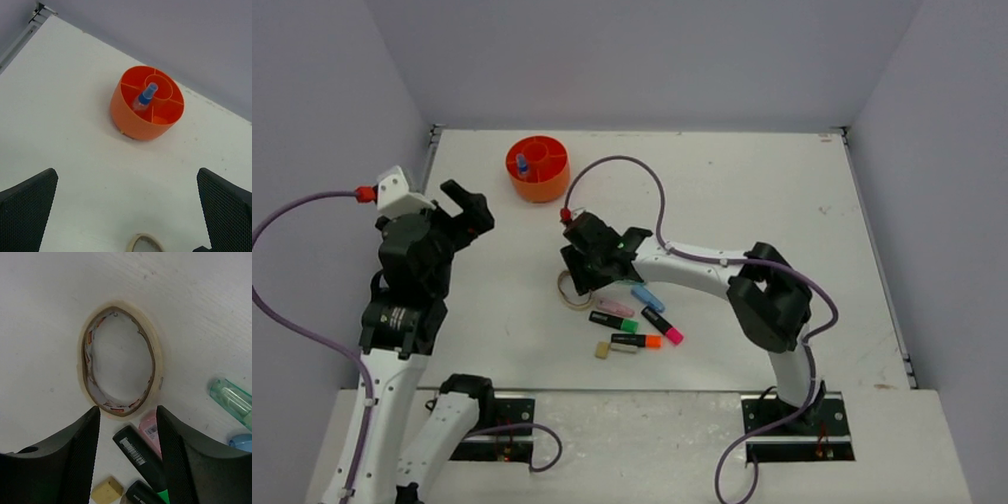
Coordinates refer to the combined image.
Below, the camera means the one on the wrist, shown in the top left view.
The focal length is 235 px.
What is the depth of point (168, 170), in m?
0.53
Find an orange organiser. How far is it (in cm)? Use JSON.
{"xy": [136, 122], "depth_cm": 45.6}
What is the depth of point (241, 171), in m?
0.62
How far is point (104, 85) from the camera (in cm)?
56.6
